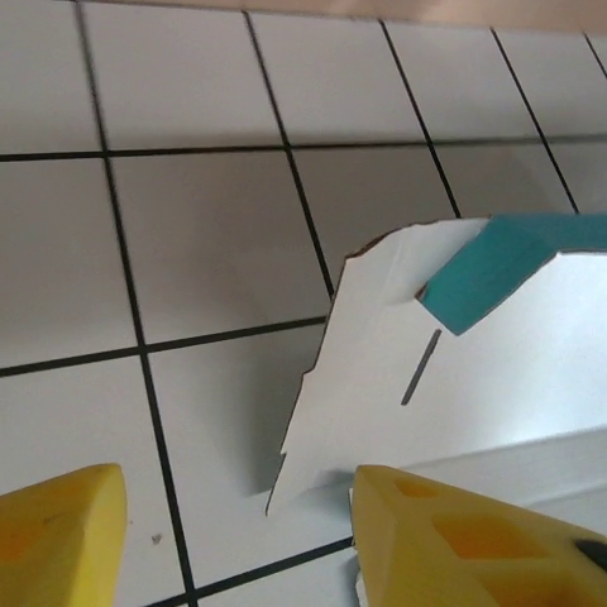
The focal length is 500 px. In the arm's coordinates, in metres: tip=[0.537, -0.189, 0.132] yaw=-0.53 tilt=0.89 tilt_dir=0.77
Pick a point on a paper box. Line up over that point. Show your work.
Paper box: pixel (476, 367)
Going straight down, the gripper lands at: (144, 498)
Error right in the picture: about 0.127 m
Error up in the picture: about 0.051 m
Picture right, in the arm's axes = (cos(yaw), sin(yaw)) = (cos(-0.53), sin(-0.53)) = (0.863, -0.506)
Picture up, in the arm's axes = (-sin(yaw), cos(yaw)) = (0.506, 0.863)
Move = error right * picture right + error up * picture up = 0.127 * (0.863, -0.506) + 0.051 * (0.506, 0.863) = (0.135, -0.020) m
Target = tip + move = (0.537, -0.189) + (0.135, -0.020) = (0.672, -0.209) m
Distance to move = sqrt(0.135^2 + (-0.020)^2) = 0.136 m
Lined up to begin with (within 0.02 m)? 0.136 >= 0.02, so no
